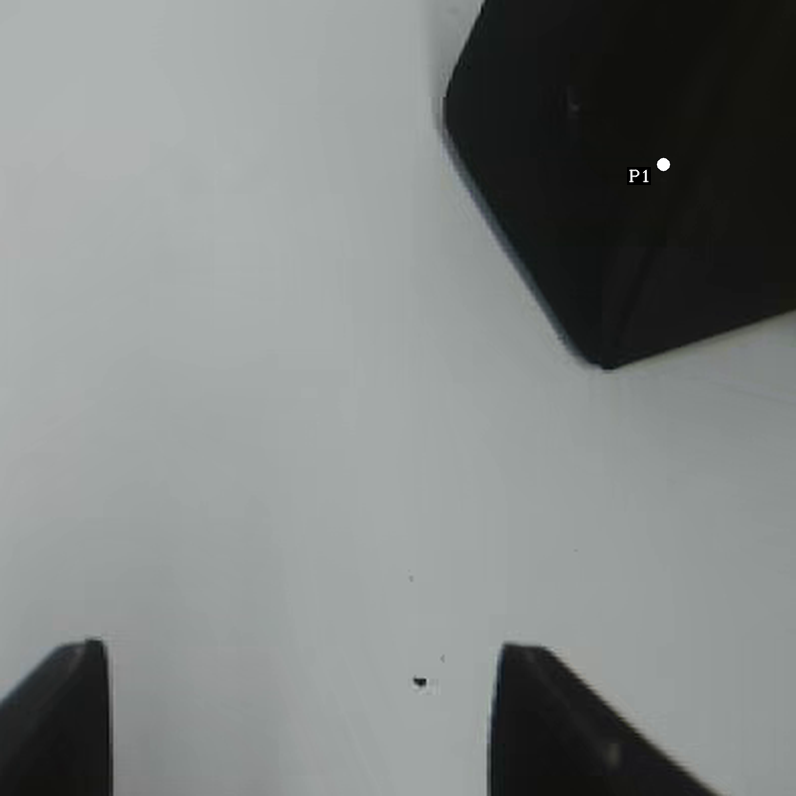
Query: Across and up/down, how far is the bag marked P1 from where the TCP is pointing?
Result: 10.5 centimeters to the right and 5.1 centimeters up in the end effector's frame.
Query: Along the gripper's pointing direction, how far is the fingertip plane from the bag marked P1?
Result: Roughly 19.7 centimeters ahead of the tips.
